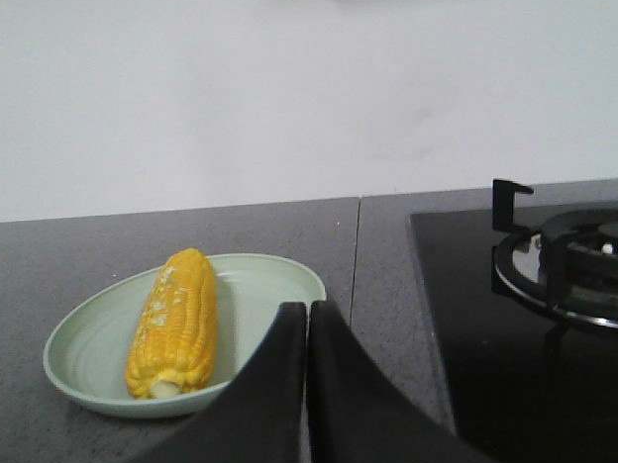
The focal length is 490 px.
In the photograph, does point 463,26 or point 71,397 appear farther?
point 463,26

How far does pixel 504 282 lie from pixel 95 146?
22.46 inches

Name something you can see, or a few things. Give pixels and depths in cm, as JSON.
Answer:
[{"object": "gas burner", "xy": [576, 261], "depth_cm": 35.0}, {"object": "green plate", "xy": [260, 291], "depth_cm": 38.4}, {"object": "patchy cob", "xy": [175, 321], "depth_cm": 31.1}]

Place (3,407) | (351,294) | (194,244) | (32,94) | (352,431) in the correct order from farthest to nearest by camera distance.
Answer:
(32,94), (194,244), (351,294), (3,407), (352,431)

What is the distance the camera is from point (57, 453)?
0.862 ft

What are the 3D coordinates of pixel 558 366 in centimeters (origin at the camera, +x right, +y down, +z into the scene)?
(13.7, 7.4, 27.5)

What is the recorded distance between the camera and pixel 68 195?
0.719 metres

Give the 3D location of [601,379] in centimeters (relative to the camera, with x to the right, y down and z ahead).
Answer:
(15.3, 7.8, 26.2)

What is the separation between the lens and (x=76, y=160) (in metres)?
0.700

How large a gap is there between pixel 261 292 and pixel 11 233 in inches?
16.67

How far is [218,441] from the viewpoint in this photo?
6.4cm

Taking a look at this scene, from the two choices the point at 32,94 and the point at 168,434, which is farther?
the point at 32,94

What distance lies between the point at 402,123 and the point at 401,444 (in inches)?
23.20

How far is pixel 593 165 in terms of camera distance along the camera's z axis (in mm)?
604

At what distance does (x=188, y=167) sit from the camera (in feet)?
2.231

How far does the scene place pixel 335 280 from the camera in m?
0.417

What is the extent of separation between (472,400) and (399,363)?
4.9 cm

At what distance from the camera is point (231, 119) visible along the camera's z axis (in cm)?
64.9
